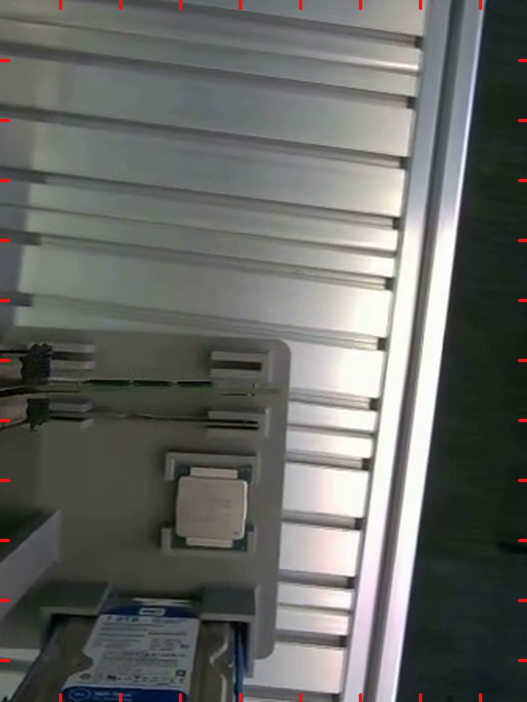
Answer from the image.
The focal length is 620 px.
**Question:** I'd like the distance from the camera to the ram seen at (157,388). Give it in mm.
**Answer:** 385

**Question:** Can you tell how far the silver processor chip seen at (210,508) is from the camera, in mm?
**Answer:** 378

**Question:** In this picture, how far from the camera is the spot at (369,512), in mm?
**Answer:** 403

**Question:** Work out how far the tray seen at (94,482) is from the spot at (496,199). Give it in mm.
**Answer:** 1113

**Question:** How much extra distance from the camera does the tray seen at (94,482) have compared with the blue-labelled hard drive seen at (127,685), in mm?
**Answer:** 99

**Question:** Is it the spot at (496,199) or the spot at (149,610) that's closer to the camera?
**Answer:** spot at (149,610)

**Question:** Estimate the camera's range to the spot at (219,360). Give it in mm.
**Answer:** 373

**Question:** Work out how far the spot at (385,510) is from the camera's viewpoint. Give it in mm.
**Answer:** 404

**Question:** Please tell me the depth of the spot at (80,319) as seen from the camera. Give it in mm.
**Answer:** 393

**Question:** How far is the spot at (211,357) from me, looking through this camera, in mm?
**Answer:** 372

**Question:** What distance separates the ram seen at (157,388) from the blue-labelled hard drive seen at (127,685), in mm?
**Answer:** 166

